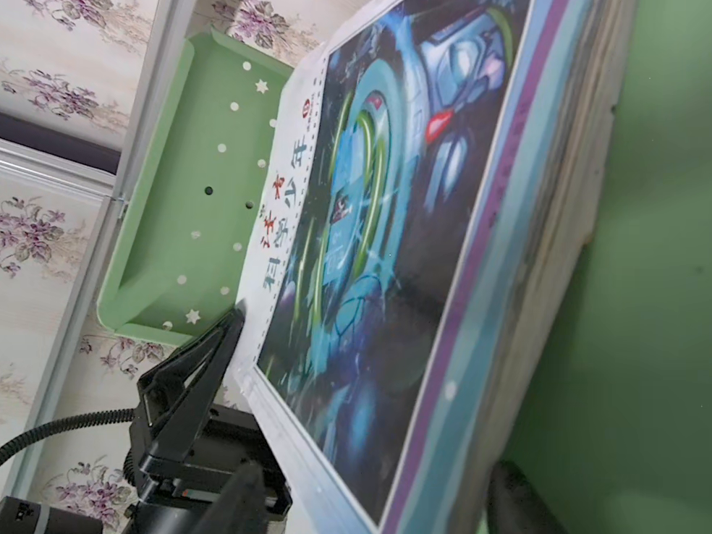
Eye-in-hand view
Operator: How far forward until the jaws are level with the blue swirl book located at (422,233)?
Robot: Roughly 62 mm ahead of the tips.
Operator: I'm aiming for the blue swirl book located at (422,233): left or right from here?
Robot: Right for the blue swirl book located at (422,233).
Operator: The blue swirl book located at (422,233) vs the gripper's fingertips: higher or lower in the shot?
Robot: In the shot, the blue swirl book located at (422,233) appears higher than the gripper's fingertips.
